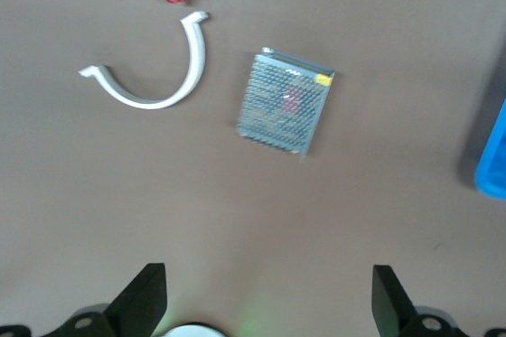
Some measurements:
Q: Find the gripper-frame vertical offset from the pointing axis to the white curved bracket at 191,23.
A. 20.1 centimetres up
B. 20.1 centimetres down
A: A
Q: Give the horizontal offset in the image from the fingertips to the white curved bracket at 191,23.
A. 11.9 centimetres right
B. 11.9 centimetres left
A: B
